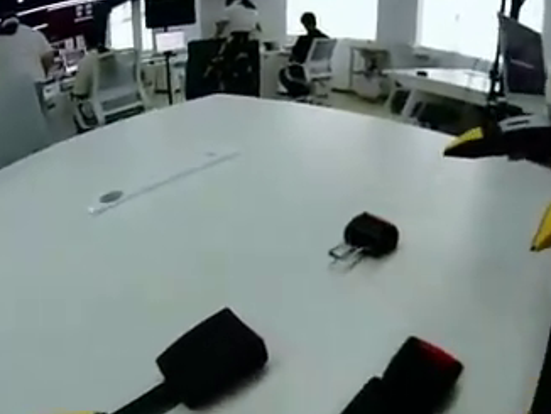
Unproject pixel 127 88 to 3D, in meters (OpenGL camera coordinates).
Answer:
(-1.256, 1.026, -2.759)

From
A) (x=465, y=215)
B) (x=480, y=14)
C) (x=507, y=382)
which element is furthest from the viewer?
(x=480, y=14)

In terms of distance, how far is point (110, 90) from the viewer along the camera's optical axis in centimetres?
264.4

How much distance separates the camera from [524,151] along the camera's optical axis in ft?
0.931

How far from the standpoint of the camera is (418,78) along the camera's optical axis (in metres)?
1.989

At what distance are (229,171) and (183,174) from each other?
80mm

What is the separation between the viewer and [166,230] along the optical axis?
1.451 ft

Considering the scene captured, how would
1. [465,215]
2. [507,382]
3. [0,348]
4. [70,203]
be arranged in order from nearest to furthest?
[507,382] → [0,348] → [465,215] → [70,203]

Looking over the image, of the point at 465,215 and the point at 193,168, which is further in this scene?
the point at 193,168

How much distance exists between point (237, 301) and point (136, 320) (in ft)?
0.323

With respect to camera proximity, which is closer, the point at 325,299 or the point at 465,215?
the point at 325,299

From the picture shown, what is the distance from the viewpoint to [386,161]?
629mm

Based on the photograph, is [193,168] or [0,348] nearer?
[0,348]

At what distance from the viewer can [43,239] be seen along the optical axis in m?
0.441

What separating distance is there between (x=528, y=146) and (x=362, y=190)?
0.271 meters

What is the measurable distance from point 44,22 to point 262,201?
6832 millimetres

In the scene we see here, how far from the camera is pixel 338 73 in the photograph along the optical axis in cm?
480.7

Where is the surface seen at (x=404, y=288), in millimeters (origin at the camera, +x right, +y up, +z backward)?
(127, -78, -330)

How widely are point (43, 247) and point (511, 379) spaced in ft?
1.846

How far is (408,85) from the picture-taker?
2068mm

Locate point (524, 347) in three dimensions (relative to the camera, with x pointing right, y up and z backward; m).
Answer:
(0.223, -0.120, -0.246)

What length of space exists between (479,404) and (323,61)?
430.0 centimetres

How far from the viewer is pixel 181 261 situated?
383 millimetres
